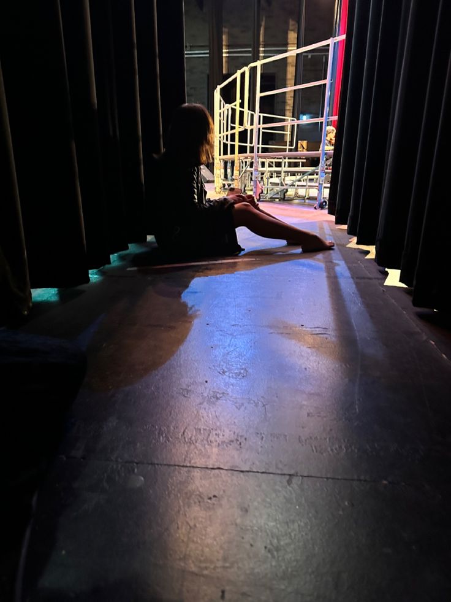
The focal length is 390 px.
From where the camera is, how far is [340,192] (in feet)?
7.20

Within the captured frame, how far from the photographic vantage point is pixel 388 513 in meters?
0.54

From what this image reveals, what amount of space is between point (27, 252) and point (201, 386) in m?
0.85

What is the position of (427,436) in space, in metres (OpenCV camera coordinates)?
(0.36, 0.24, 0.69)

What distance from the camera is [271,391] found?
820 mm

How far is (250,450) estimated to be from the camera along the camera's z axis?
656 mm

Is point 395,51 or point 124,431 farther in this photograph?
point 395,51

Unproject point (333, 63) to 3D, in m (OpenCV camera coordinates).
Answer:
(0.89, -1.96, 3.19)

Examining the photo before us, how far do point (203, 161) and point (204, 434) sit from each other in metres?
1.39

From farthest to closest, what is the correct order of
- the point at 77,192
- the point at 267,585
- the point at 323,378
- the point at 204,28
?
the point at 204,28, the point at 77,192, the point at 323,378, the point at 267,585

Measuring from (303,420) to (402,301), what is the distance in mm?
799

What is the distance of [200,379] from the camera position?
2.84 ft

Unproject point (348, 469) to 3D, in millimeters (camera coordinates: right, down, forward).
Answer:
(195, 268, 615)

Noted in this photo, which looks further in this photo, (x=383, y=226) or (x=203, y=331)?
(x=383, y=226)

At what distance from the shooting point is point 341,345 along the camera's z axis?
3.36ft

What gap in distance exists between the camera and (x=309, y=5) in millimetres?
8070

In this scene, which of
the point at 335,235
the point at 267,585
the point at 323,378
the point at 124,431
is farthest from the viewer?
the point at 335,235

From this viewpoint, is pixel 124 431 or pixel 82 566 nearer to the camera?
pixel 82 566

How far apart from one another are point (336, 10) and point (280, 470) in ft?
31.3

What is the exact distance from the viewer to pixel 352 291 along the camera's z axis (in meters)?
1.45

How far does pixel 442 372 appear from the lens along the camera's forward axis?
889mm

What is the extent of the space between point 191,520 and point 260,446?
0.59 ft

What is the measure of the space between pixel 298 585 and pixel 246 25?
9947 millimetres
